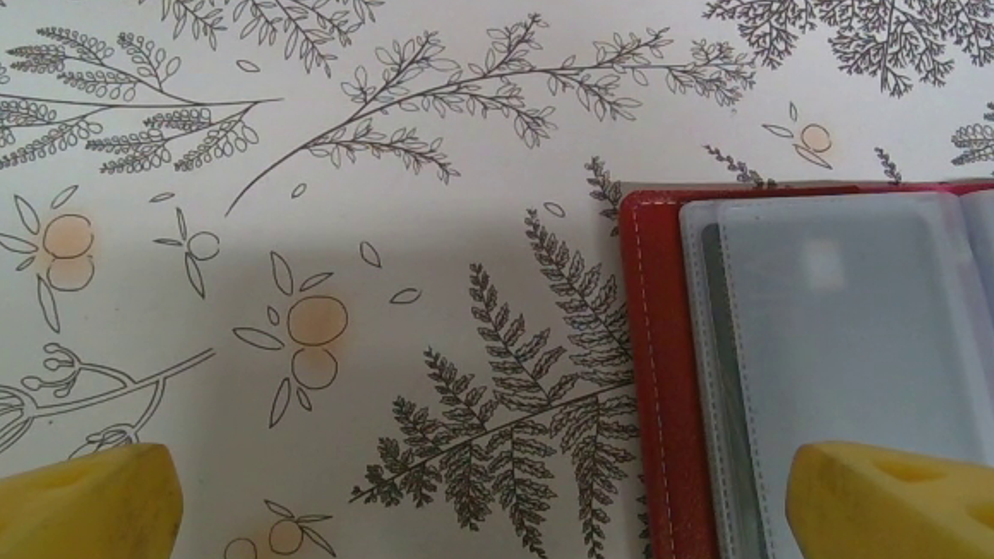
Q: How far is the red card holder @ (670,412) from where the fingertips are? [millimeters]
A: 57
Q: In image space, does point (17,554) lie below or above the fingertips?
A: below
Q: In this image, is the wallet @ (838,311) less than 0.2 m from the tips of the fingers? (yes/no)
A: yes
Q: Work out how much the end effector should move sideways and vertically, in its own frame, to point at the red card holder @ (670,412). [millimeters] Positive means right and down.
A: 34, 24
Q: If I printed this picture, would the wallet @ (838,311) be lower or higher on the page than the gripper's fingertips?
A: higher
